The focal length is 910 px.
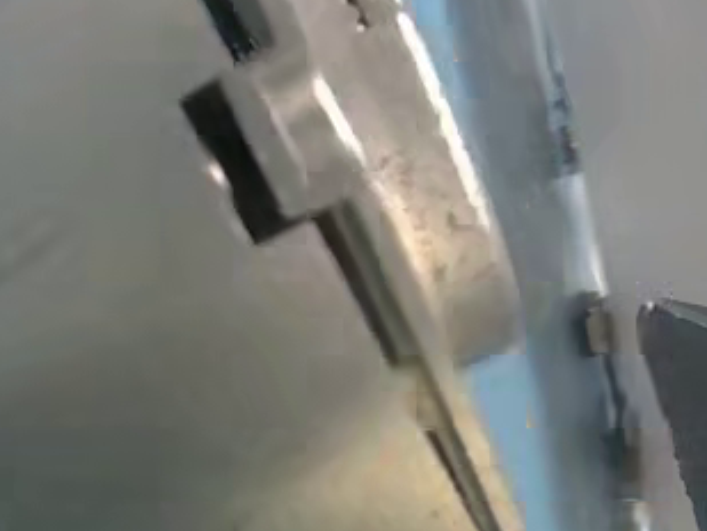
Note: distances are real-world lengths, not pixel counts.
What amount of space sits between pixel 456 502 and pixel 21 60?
0.141ft

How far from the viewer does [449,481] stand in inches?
2.59

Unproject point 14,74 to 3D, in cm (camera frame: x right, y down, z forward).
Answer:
(-2.1, -1.2, 5.4)

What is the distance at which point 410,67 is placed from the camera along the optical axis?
66mm

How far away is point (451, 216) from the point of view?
68 mm

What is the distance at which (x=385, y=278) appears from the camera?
0.06 m

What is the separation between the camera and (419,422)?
0.206 feet

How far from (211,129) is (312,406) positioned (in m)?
0.02

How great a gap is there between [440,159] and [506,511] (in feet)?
0.09

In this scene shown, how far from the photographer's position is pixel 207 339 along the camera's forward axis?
58 millimetres

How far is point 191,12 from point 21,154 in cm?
1.4

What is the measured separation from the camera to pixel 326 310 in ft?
0.19

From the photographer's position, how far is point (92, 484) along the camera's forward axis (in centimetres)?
5.9

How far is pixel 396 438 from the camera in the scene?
6.3cm

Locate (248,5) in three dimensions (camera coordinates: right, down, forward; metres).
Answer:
(-0.007, -0.017, 0.058)

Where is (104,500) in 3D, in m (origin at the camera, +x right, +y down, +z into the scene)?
(-0.017, 0.016, 0.060)
